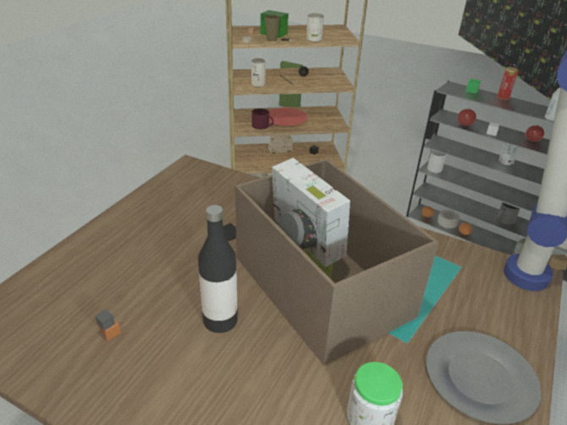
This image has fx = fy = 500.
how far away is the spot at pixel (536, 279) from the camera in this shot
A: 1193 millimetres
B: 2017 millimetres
A
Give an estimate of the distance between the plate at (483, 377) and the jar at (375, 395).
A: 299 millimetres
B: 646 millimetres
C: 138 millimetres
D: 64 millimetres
A
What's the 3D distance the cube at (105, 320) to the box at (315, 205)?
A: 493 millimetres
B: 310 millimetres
A
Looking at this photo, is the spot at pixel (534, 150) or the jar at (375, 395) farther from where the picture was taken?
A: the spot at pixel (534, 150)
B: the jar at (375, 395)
A
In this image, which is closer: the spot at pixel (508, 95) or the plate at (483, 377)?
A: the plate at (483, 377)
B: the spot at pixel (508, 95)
A
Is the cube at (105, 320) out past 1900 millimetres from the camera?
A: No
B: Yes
A
